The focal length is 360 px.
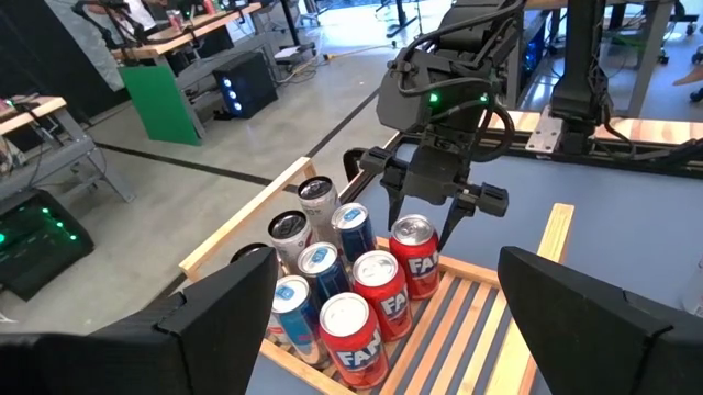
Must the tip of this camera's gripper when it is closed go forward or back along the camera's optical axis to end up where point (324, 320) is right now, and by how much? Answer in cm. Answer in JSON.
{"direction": "forward", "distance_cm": 26.7}

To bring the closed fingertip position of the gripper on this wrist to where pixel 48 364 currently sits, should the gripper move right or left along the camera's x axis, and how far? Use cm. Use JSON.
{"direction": "left", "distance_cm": 4.2}

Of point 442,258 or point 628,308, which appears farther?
point 442,258

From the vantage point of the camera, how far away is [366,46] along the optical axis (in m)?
3.929

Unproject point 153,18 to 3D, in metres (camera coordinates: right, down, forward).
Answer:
(-1.249, -1.139, 2.185)

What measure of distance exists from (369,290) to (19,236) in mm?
2388

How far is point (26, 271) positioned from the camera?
1.965 metres

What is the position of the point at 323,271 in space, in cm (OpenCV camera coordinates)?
(-3.6, 8.1, 41.2)

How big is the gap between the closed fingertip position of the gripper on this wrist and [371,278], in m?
0.305

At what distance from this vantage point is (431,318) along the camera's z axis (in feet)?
1.675

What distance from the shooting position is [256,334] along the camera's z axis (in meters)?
0.091

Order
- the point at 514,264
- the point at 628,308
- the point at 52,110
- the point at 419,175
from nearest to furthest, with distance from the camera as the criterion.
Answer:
the point at 628,308, the point at 514,264, the point at 419,175, the point at 52,110

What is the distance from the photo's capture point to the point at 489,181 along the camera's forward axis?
731 millimetres

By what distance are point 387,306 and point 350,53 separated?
13.040 ft

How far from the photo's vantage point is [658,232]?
545 millimetres

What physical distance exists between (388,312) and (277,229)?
0.573ft

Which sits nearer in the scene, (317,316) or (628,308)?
(628,308)

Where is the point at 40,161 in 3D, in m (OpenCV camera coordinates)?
(-1.616, -0.204, 1.808)

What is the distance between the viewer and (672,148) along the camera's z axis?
624mm

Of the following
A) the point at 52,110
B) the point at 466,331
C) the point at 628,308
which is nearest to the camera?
the point at 628,308

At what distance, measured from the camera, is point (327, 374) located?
0.470m

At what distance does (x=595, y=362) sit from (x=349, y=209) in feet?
1.399

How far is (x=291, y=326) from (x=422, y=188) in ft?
0.711

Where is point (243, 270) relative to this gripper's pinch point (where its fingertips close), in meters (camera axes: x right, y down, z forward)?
(-0.037, -0.002, -0.023)

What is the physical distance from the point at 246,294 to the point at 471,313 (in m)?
0.483

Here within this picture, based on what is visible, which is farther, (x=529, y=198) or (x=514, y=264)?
(x=529, y=198)

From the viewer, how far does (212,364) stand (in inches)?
2.74
